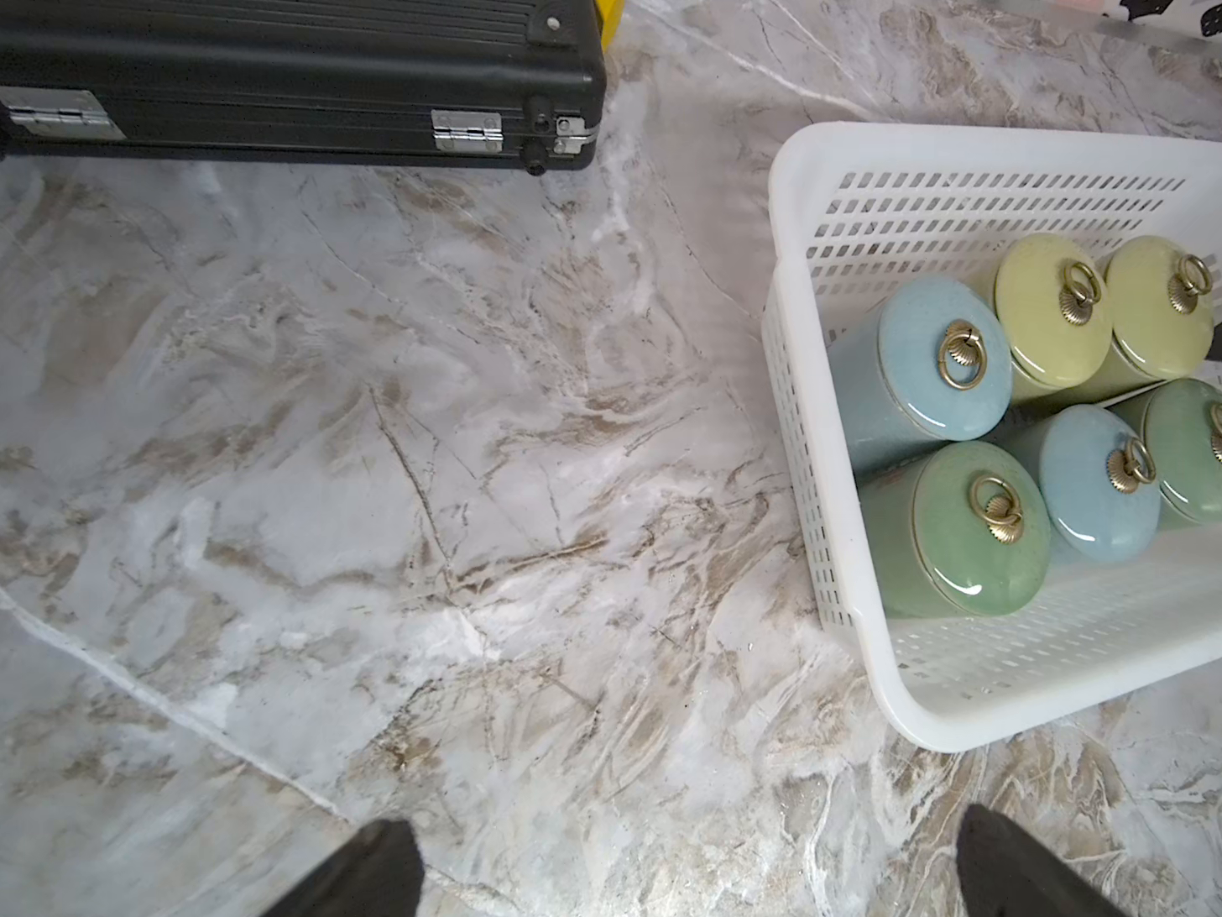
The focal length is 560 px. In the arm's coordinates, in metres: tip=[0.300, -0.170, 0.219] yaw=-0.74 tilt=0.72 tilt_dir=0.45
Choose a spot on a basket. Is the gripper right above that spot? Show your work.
Basket: at (891, 201)
Going straight down, the gripper lands at: (567, 704)
Offset right in the picture ≈ 0.144 m
Offset up in the picture ≈ 0.233 m
Picture right, in the arm's axes = (cos(yaw), sin(yaw)) = (cos(-0.74), sin(-0.74)) = (0.738, -0.674)
Picture up, in the arm's axes = (-sin(yaw), cos(yaw)) = (0.674, 0.738)
Move = offset right × picture right + offset up × picture up = 0.144 × (0.738, -0.674) + 0.233 × (0.674, 0.738) = (0.263, 0.075) m
New position = tip + move = (0.300, -0.170) + (0.263, 0.075) = (0.563, -0.095) m
Distance to move = √(0.263² + 0.075²) = 0.273 m
Lined up (within 0.02 m)? 0.273 ≥ 0.02, so no
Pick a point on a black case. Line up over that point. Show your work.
Black case: at (376, 81)
Going straight down, the gripper lands at: (567, 704)
Offset right in the picture ≈ -0.097 m
Offset up in the picture ≈ 0.259 m
Picture right, in the arm's axes = (cos(yaw), sin(yaw)) = (cos(-0.74), sin(-0.74)) = (0.738, -0.674)
Picture up, in the arm's axes = (-sin(yaw), cos(yaw)) = (0.674, 0.738)
Move = offset right × picture right + offset up × picture up = -0.097 × (0.738, -0.674) + 0.259 × (0.674, 0.738) = (0.103, 0.257) m
New position = tip + move = (0.300, -0.170) + (0.103, 0.257) = (0.403, 0.087) m
Distance to move = √(0.103² + 0.257²) = 0.277 m
Already lined up (within 0.02 m)? 0.277 ≥ 0.02, so no
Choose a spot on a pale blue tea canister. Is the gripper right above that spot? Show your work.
Pale blue tea canister: at (919, 362)
Going straight down, the gripper lands at: (567, 704)
Offset right in the picture ≈ 0.146 m
Offset up in the picture ≈ 0.148 m
Picture right, in the arm's axes = (cos(yaw), sin(yaw)) = (cos(-0.74), sin(-0.74)) = (0.738, -0.674)
Picture up, in the arm's axes = (-sin(yaw), cos(yaw)) = (0.674, 0.738)
Move = offset right × picture right + offset up × picture up = 0.146 × (0.738, -0.674) + 0.148 × (0.674, 0.738) = (0.208, 0.011) m
New position = tip + move = (0.300, -0.170) + (0.208, 0.011) = (0.508, -0.159) m
Distance to move = √(0.208² + 0.011²) = 0.208 m
Lined up (within 0.02 m)? 0.208 ≥ 0.02, so no
